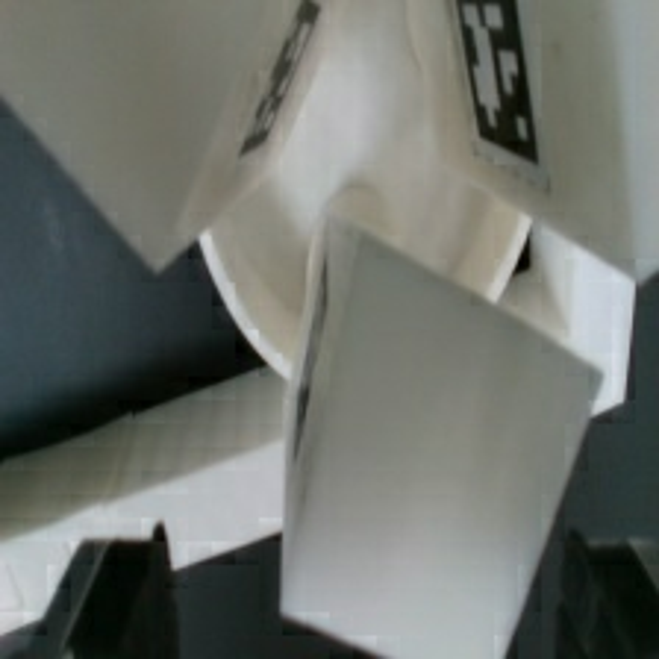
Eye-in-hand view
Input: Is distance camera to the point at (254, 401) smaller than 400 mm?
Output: yes
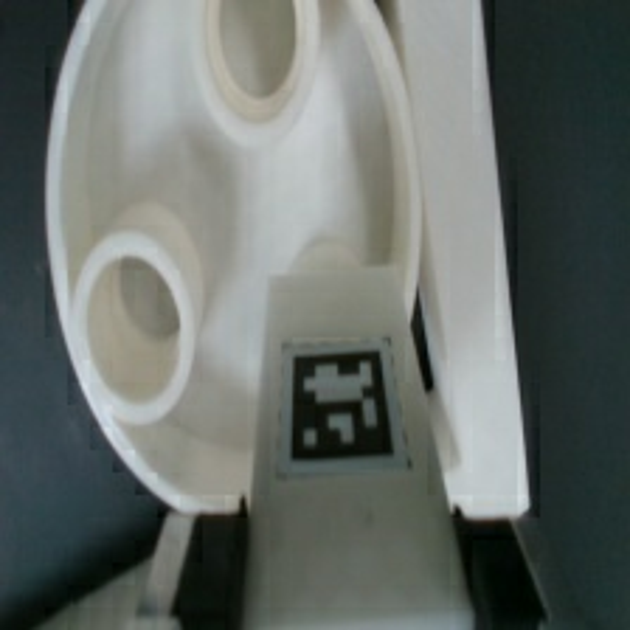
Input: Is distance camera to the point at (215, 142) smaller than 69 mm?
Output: no
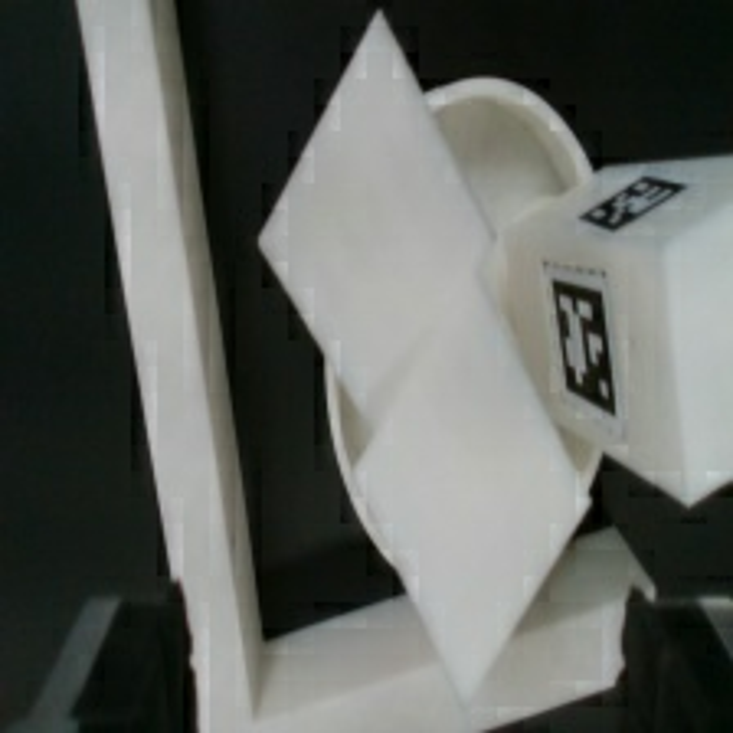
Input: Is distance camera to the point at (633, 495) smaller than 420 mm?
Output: yes
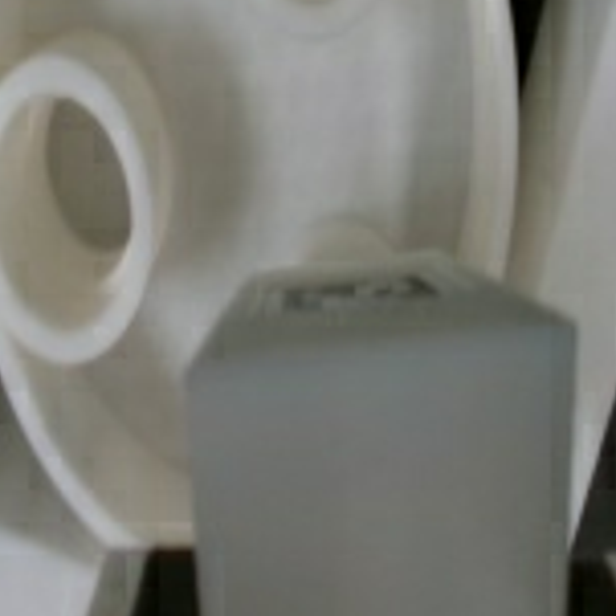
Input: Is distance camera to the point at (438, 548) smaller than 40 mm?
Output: no
